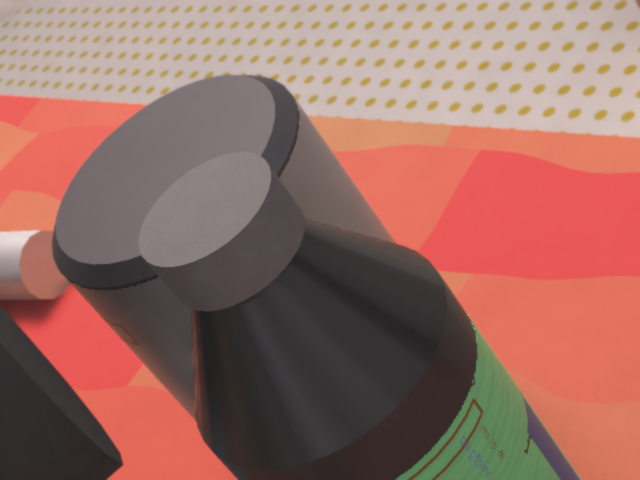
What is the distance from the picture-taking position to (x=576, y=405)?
1.319ft

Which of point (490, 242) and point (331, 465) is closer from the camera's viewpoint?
point (331, 465)

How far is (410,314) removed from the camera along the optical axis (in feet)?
0.961

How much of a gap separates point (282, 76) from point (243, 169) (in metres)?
1.853

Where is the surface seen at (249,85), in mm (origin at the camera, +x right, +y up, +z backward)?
(-18, 40, -382)

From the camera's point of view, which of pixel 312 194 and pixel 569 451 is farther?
pixel 569 451

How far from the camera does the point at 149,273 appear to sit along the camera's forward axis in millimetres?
352

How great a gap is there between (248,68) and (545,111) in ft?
1.919

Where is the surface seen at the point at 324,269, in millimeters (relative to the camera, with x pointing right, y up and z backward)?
(1, -6, -288)

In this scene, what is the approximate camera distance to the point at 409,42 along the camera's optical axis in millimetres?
2015

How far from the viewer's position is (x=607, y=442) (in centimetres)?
38.8

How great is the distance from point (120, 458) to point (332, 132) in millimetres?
235

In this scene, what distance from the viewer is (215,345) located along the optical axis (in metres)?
0.291

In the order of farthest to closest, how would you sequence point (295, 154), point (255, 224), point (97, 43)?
1. point (97, 43)
2. point (295, 154)
3. point (255, 224)

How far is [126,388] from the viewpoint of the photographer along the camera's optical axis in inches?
20.18

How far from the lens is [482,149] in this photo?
503 mm
